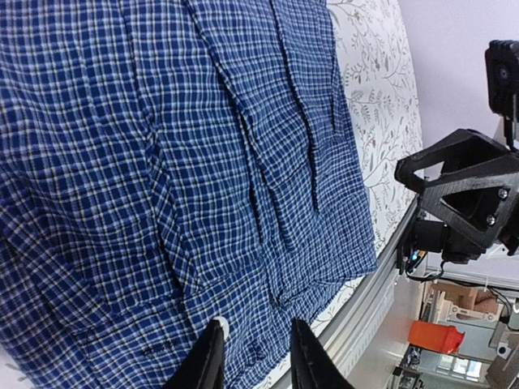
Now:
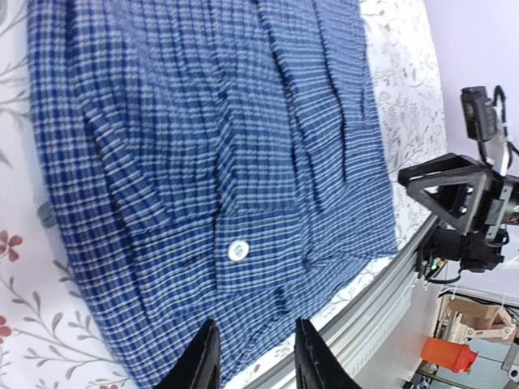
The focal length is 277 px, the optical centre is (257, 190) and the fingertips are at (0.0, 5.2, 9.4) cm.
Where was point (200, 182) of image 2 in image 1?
[144, 262]
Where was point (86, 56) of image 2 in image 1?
out of view
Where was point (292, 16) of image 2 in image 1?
[241, 22]
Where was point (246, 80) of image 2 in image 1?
[182, 123]
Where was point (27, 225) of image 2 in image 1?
out of view
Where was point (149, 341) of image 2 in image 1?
out of view
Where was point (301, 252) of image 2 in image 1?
[272, 297]
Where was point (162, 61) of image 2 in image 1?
[68, 120]
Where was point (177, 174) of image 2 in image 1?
[112, 258]
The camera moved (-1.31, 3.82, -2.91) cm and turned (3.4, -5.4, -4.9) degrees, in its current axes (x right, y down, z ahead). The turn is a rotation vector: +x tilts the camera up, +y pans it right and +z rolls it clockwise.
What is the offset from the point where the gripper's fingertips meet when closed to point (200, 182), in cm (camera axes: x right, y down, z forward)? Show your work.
Match in image 1: (144, 262)
Lens distortion: noticeable, but triangulation still works here
Corrected for the turn = (144, 262) rotated by (-3.4, 5.4, 4.9) degrees = (166, 268)
Parallax in y = 268 - 182 = 86 px
Pixels from centre = 268 - 190 = 78 px
Depth = (focal length * move down - pixels from centre * move ahead) / parallax = (277 * 3.82 - 78 * (-2.91)) / 86 = (1058.14 - (-226.98)) / 86 = 1285.12 / 86 = 14.9 cm
Right of the camera = (x - centre x) * depth / focal length = (200 - 257) * 14.9 / 277 = -3.1 cm
Down from the camera = (y - centre y) * depth / focal length = (182 - 190) * 14.9 / 277 = -0.4 cm
Offset = (right, down, depth) - fingertips = (-3.1, -0.4, 14.9) - (0.0, 5.2, 9.4) = (-3.1, -5.6, 5.5) cm
Between the fingers? no
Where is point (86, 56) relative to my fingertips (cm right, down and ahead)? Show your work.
Match in image 1: out of view, so can't triangulate
Depth by eye ≈ 9.7 cm
Right of the camera ≈ -7.6 cm
Down from the camera ≈ -6.0 cm
Offset = (right, down, depth) - fingertips = (-7.6, -6.0, 9.7) - (0.0, 5.2, 9.4) = (-7.6, -11.2, 0.3) cm
Between the fingers? no
